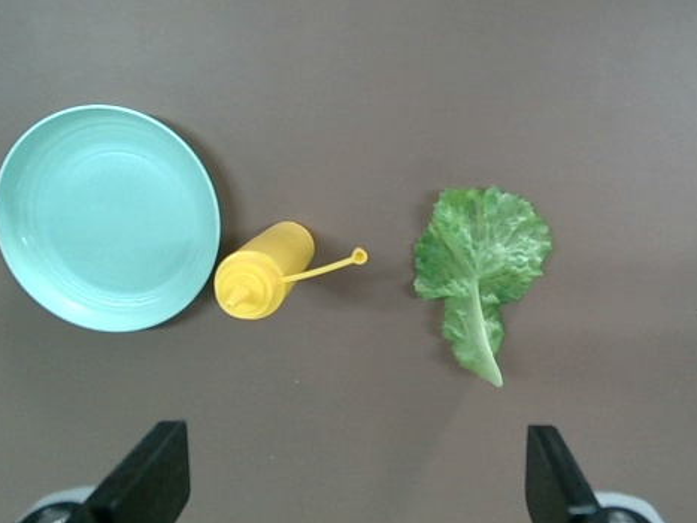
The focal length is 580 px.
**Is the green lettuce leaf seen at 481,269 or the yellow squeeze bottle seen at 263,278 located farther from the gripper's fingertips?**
green lettuce leaf

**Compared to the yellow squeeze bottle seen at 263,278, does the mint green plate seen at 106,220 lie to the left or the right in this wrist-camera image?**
left

